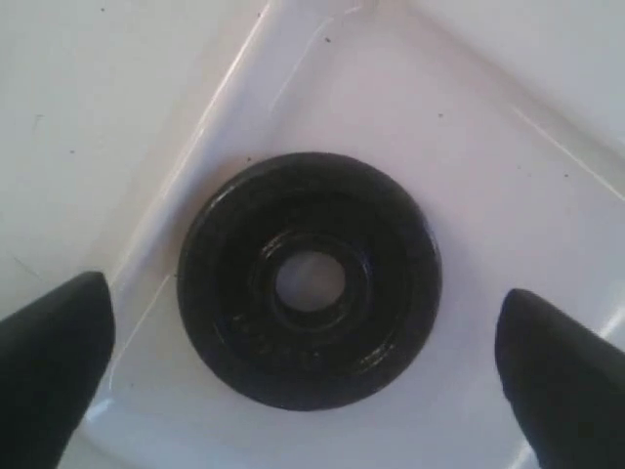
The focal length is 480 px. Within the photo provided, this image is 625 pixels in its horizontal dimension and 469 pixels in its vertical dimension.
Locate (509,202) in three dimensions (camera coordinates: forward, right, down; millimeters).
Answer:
(174, 71, -4)

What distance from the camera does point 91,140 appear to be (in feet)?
0.533

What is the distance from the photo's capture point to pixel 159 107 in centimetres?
16.3

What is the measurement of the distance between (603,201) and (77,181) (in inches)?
7.27

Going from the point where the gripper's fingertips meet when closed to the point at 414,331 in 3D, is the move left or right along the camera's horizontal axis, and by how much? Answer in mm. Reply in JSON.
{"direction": "right", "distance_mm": 36}

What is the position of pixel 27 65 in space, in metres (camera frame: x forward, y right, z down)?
(0.159, -0.093, -0.048)

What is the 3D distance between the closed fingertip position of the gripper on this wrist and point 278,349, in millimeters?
48

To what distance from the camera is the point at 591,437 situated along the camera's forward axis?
0.069m

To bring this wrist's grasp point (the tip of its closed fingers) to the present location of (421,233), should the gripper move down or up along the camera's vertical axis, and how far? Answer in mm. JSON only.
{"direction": "up", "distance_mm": 25}

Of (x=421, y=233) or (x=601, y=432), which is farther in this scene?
(x=421, y=233)

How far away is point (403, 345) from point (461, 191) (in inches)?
2.27

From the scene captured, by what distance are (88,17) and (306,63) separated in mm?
72

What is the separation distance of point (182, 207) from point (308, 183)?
0.148 ft

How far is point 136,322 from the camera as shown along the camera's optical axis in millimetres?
104

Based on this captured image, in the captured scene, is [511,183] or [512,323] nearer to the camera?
[512,323]

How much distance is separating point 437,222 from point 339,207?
0.038m

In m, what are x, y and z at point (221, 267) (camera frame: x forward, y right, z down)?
(0.160, -0.030, 0.018)

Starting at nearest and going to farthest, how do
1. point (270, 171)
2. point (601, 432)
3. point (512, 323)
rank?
point (601, 432), point (512, 323), point (270, 171)

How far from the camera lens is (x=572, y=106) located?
0.562ft

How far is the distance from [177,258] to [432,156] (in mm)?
97

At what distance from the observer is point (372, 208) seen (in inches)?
6.40

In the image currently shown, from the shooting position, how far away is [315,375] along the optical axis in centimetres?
16.5

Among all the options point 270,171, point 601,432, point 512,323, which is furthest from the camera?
point 270,171

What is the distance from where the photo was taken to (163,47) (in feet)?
0.527

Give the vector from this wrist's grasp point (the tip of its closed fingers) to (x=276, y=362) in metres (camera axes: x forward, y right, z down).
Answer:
(0.044, -0.011, 0.019)

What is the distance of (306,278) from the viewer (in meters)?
0.170

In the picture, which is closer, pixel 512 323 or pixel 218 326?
pixel 512 323
